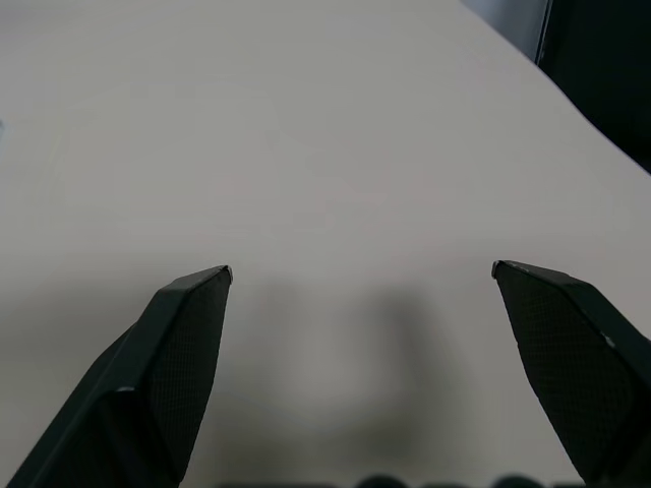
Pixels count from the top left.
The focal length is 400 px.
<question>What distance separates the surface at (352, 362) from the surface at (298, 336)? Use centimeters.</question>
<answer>Approx. 1.9 centimeters.</answer>
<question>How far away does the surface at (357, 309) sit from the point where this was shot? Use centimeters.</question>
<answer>Approx. 13.5 centimeters.</answer>
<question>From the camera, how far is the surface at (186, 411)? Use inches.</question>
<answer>Approx. 2.9 inches.</answer>
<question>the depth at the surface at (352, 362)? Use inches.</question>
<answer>Approx. 4.8 inches.</answer>
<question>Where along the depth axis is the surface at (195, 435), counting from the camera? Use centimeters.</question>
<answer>Approx. 7.8 centimeters.</answer>
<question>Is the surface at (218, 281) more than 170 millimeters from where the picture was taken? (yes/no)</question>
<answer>No.</answer>
